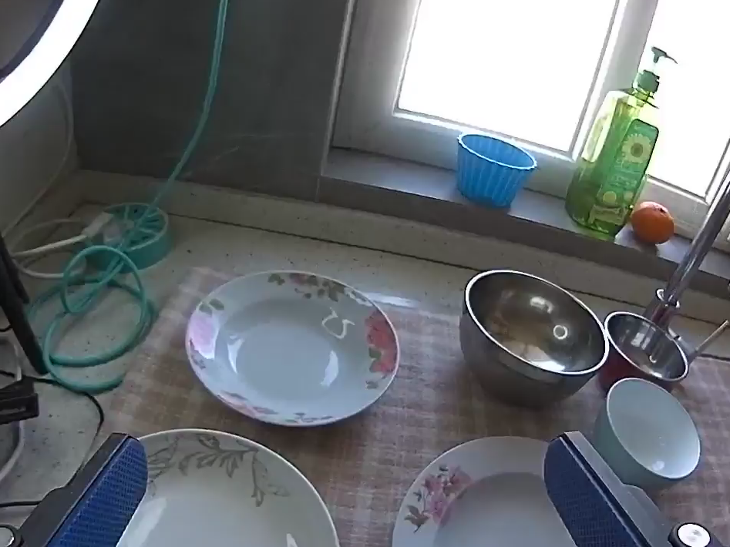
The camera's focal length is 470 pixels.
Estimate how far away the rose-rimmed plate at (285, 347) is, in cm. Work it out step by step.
Physical size ≈ 17.7 cm
Edges: (186, 348), (398, 348)
Apparent size = 398 - 186 = 212 px
Distance = focal length × physical size / apparent size = 470 × 17.7 / 212 = 39.2 cm
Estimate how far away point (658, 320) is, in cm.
48.9
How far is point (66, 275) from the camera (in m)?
0.394
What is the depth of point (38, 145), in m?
0.486
